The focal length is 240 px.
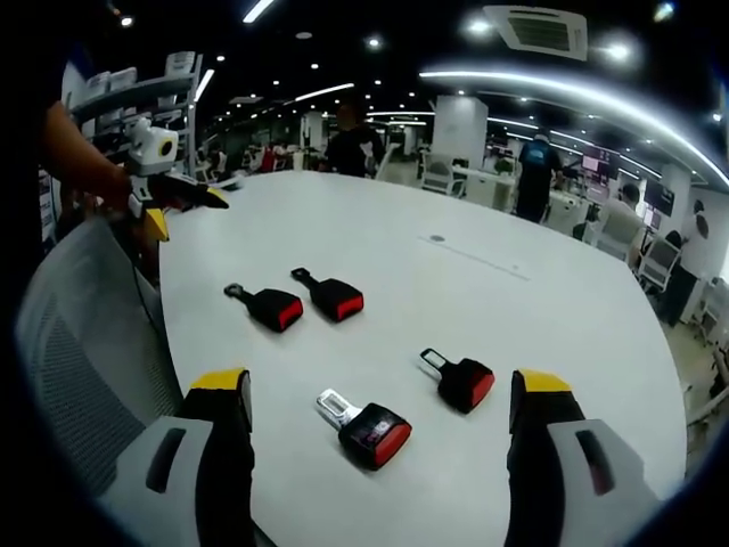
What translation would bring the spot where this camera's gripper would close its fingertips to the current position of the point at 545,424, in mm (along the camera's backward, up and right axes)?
(73, 9, 55)

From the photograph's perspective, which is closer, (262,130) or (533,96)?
(533,96)

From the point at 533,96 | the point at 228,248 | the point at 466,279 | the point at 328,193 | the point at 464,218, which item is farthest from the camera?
the point at 533,96

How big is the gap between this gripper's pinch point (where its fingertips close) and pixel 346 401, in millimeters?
118

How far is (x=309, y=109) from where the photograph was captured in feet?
16.926

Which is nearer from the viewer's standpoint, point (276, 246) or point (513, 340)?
point (513, 340)

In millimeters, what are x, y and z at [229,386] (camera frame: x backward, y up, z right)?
(-77, -47, -57)

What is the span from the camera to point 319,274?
437mm

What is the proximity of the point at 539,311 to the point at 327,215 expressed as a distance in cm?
65.7

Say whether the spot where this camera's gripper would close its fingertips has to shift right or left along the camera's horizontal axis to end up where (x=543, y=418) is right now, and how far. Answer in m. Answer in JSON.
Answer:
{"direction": "right", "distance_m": 0.056}

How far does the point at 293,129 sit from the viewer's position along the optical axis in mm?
5464

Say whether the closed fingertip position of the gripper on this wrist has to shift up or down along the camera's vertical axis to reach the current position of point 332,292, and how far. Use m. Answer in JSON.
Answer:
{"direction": "up", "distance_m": 0.030}

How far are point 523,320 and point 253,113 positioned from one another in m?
7.057

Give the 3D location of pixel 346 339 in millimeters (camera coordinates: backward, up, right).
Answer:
(-299, -88, -31)

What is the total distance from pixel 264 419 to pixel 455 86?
548.2cm

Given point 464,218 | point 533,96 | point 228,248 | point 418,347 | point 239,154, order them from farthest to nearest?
point 239,154 > point 533,96 > point 464,218 > point 228,248 > point 418,347

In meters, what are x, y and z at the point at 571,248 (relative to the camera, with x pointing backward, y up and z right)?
(-0.701, 0.082, 0.780)

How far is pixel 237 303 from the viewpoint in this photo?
340 mm

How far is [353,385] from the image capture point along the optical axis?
0.237m

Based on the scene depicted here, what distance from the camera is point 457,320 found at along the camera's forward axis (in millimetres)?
340

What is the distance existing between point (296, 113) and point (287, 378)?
6855 mm

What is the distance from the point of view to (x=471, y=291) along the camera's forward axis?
415 mm

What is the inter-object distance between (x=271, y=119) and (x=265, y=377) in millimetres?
6964

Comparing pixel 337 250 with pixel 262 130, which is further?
pixel 262 130

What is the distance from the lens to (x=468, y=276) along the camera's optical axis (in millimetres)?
462

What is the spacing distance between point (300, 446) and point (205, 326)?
22.6 centimetres

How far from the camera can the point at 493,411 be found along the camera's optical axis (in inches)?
7.94
